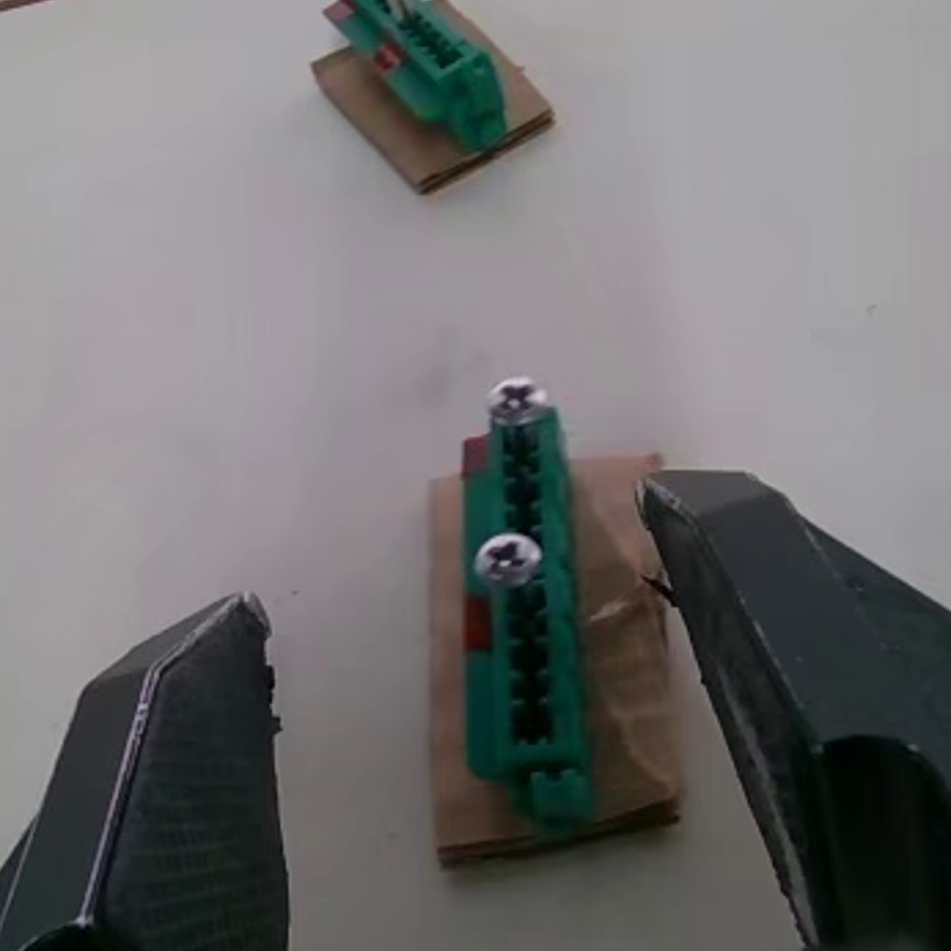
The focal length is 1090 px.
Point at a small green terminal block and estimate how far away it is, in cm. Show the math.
Position in the image: (520, 581)
Edge pixels: (500, 384), (534, 820)
Span in the image = sqrt((534 - 500)^2 + (820 - 384)^2) = 437 px
True span ≈ 4.4 cm
Distance = focal length * true span / span in the image = 1090 * 4.4 / 437 = 11.0 cm
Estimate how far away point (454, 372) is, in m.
0.14
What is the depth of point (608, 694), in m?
0.11
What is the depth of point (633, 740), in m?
0.11
